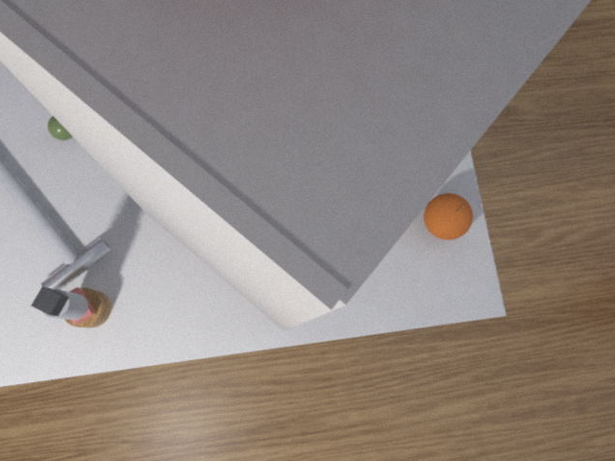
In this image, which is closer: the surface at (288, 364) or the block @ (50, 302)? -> the block @ (50, 302)
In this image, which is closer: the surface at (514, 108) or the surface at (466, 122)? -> the surface at (466, 122)
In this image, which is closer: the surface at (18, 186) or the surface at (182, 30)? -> the surface at (182, 30)
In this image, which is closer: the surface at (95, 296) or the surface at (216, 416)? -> the surface at (95, 296)
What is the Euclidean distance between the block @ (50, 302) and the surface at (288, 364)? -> roughly 93.7 centimetres
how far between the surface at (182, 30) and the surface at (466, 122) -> roughly 13.9 centimetres
